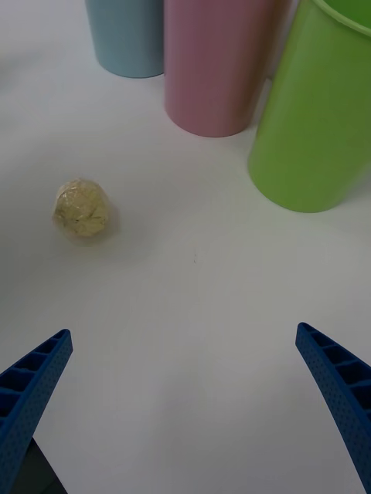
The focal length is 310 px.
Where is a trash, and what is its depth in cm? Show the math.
Pixel: (83, 210)
Edges: (74, 234), (92, 181)
Size in the image = √((92 - 74)² + (234 - 181)²) = 56 px
True size ≈ 6.4 cm
Distance from the camera = focal length · true size / size in the image = 310 · 6.4 / 56 = 35.4 cm
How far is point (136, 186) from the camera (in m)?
0.414
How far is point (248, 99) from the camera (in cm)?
42.8
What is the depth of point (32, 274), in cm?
34.5
